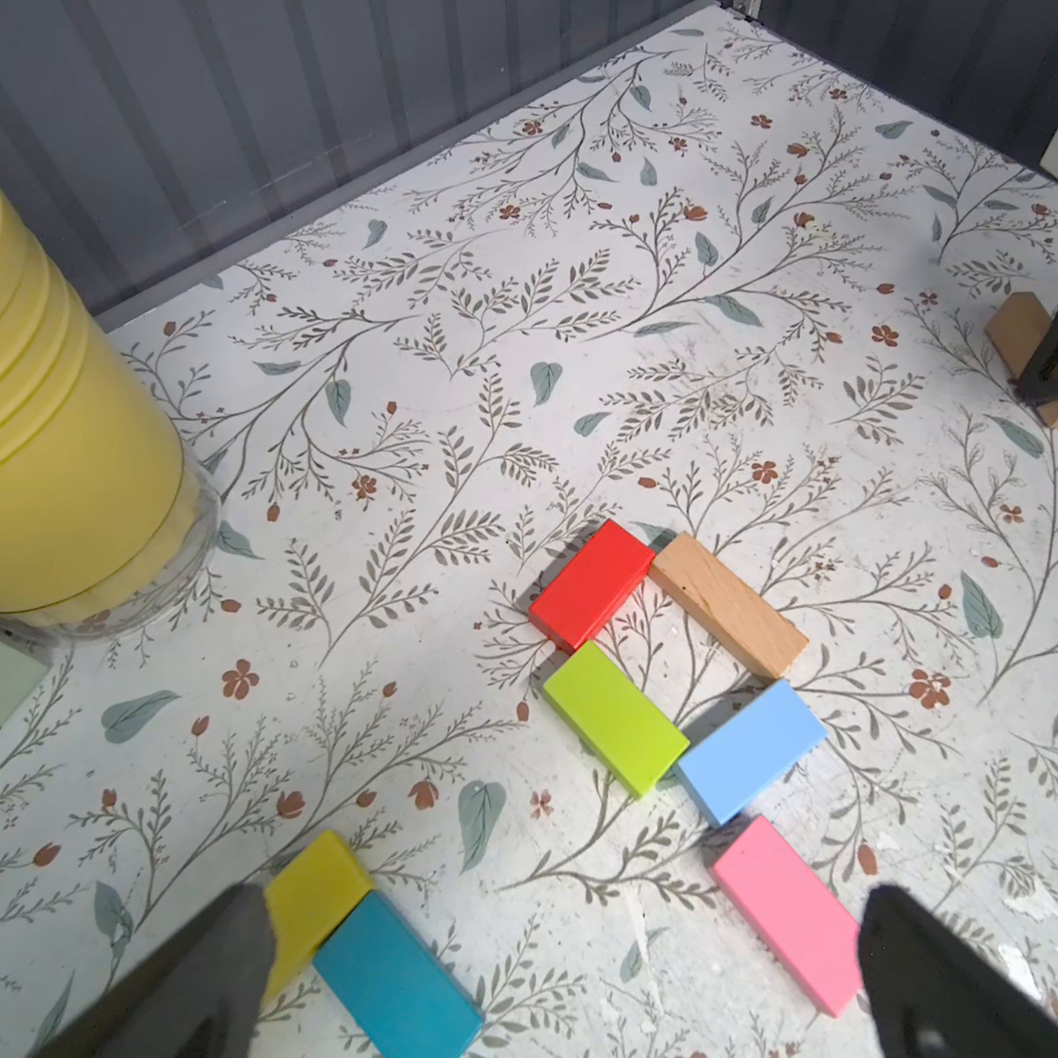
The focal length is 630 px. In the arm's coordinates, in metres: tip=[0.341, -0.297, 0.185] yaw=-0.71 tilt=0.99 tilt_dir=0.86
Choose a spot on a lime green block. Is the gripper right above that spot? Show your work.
Lime green block: pixel (614, 717)
Going straight down, the gripper lands at: (556, 932)
Offset right in the image ≈ 0.024 m
Offset up in the image ≈ 0.075 m
Image right, in the arm's axes = (cos(yaw), sin(yaw)) = (cos(-0.71), sin(-0.71)) = (0.758, -0.652)
Image up, in the arm's axes = (-sin(yaw), cos(yaw)) = (0.652, 0.758)
Move = offset right * image right + offset up * image up = 0.024 * (0.758, -0.652) + 0.075 * (0.652, 0.758) = (0.067, 0.041) m
Target = tip + move = (0.341, -0.297) + (0.067, 0.041) = (0.408, -0.256) m
Distance to move = sqrt(0.067^2 + 0.041^2) = 0.079 m
Lined up (within 0.02 m)? 0.079 >= 0.02, so no
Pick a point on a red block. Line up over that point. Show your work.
Red block: pixel (593, 582)
Going straight down, the gripper lands at: (556, 932)
Offset right in the image ≈ 0.016 m
Offset up in the image ≈ 0.134 m
Image right, in the arm's axes = (cos(yaw), sin(yaw)) = (cos(-0.71), sin(-0.71)) = (0.758, -0.652)
Image up, in the arm's axes = (-sin(yaw), cos(yaw)) = (0.652, 0.758)
Move = offset right * image right + offset up * image up = 0.016 * (0.758, -0.652) + 0.134 * (0.652, 0.758) = (0.099, 0.091) m
Target = tip + move = (0.341, -0.297) + (0.099, 0.091) = (0.440, -0.206) m
Distance to move = sqrt(0.099^2 + 0.091^2) = 0.134 m
Lined up before moving (within 0.02 m)? 0.134 >= 0.02, so no
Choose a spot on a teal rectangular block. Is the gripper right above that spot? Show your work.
Teal rectangular block: pixel (397, 991)
Going straight down, the gripper lands at: (556, 932)
Offset right in the image ≈ -0.057 m
Offset up in the image ≈ -0.018 m
Image right, in the arm's axes = (cos(yaw), sin(yaw)) = (cos(-0.71), sin(-0.71)) = (0.758, -0.652)
Image up, in the arm's axes = (-sin(yaw), cos(yaw)) = (0.652, 0.758)
Move = offset right * image right + offset up * image up = -0.057 * (0.758, -0.652) + (-0.018) * (0.652, 0.758) = (-0.055, 0.024) m
Target = tip + move = (0.341, -0.297) + (-0.055, 0.024) = (0.286, -0.273) m
Distance to move = sqrt((-0.055)^2 + 0.024^2) = 0.060 m
Lined up (within 0.02 m)? 0.060 >= 0.02, so no
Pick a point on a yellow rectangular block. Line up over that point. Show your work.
Yellow rectangular block: pixel (316, 897)
Going straight down, the gripper lands at: (556, 932)
Offset right in the image ≈ -0.091 m
Offset up in the image ≈ 0.010 m
Image right, in the arm's axes = (cos(yaw), sin(yaw)) = (cos(-0.71), sin(-0.71)) = (0.758, -0.652)
Image up, in the arm's axes = (-sin(yaw), cos(yaw)) = (0.652, 0.758)
Move = offset right * image right + offset up * image up = -0.091 * (0.758, -0.652) + 0.010 * (0.652, 0.758) = (-0.062, 0.067) m
Target = tip + move = (0.341, -0.297) + (-0.062, 0.067) = (0.279, -0.230) m
Distance to move = sqrt((-0.062)^2 + 0.067^2) = 0.091 m
Lined up before moving (within 0.02 m)? 0.091 >= 0.02, so no
